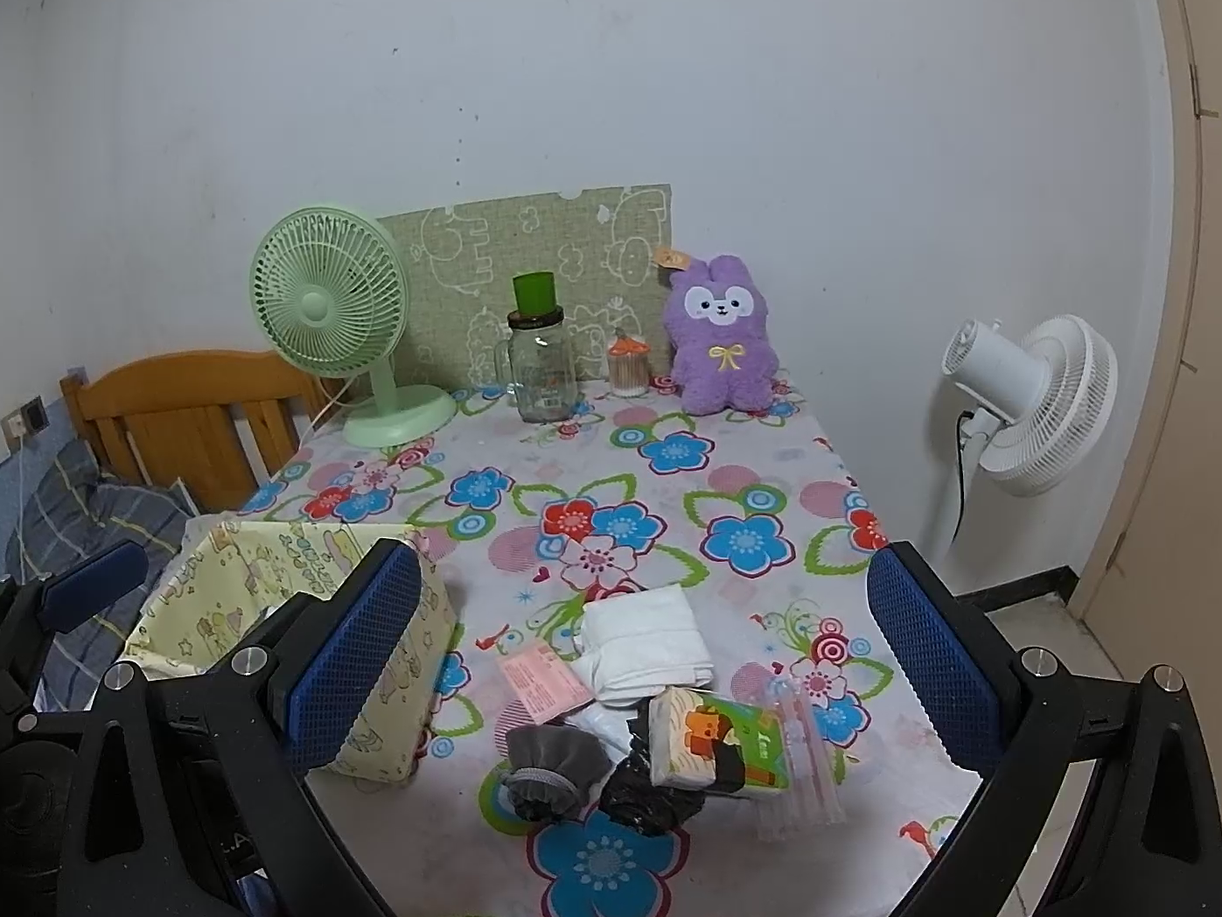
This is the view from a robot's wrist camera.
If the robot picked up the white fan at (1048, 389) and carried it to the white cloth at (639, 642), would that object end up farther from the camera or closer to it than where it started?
closer

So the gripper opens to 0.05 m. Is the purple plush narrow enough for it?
no

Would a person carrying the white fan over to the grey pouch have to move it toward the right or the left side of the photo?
left

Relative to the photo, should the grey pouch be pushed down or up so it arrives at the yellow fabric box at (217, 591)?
up

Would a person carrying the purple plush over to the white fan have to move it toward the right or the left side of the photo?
right

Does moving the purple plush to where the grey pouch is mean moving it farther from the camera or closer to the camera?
closer

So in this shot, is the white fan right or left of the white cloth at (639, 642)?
right

